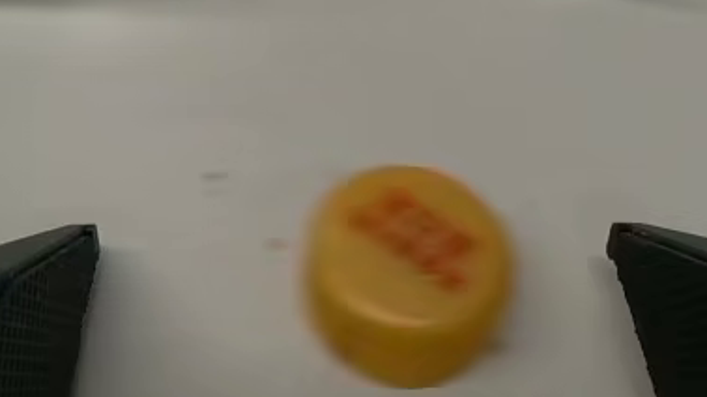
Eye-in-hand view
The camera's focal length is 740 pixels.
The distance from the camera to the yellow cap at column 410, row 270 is 9 cm.
